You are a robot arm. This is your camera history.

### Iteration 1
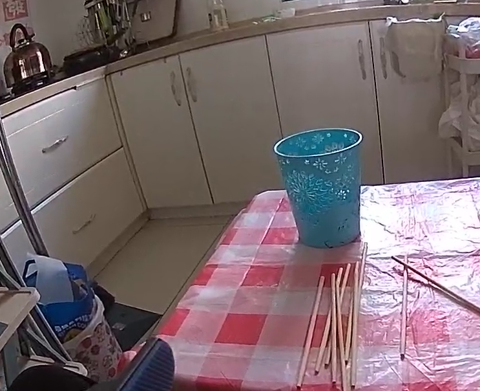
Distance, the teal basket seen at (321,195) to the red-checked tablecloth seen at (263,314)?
Around 0.190 m
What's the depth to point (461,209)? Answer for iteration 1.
Around 0.599 m
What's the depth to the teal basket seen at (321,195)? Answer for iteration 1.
Around 0.565 m

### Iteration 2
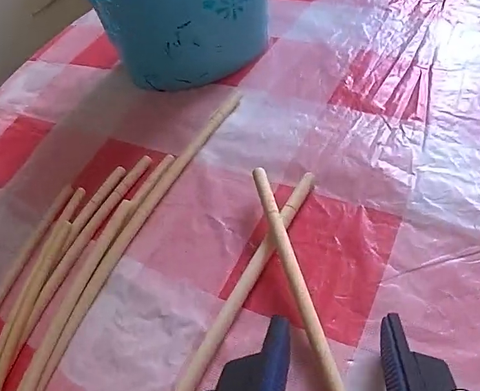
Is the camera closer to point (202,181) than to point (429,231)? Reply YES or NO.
NO
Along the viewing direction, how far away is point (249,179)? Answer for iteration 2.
Around 0.178 m
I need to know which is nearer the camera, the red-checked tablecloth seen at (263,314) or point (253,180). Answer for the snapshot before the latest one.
The red-checked tablecloth seen at (263,314)

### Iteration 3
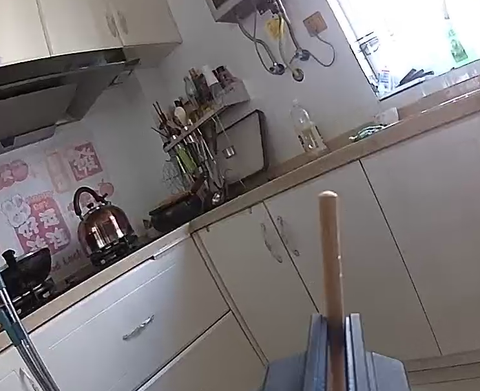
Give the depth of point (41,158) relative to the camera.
Around 1.751 m
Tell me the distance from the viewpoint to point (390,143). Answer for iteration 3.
Around 0.970 m
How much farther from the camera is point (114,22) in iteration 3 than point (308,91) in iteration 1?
0.328 m

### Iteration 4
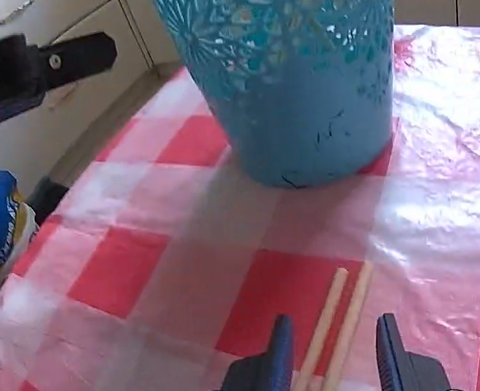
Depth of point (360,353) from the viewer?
Around 0.142 m
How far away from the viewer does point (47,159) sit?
Around 1.197 m
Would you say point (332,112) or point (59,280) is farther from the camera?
Point (59,280)
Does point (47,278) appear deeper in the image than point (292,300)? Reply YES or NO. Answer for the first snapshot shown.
YES
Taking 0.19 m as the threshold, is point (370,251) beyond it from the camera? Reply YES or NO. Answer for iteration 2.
NO

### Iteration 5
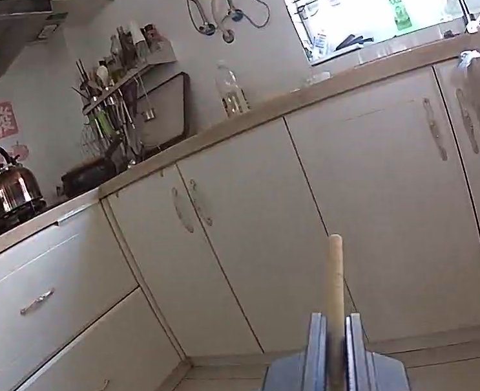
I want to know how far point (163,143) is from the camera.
Around 1.668 m
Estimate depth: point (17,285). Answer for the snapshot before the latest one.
Around 0.250 m
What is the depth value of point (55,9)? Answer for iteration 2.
Around 1.153 m
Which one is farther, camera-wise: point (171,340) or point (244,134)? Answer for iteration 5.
Point (171,340)
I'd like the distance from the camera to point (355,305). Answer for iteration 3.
Around 1.200 m
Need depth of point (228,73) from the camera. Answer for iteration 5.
Around 1.520 m
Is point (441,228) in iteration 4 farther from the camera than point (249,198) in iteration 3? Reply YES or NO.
NO
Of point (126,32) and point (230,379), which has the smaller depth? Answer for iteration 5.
Point (230,379)
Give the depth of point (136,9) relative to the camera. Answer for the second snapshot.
Around 0.189 m
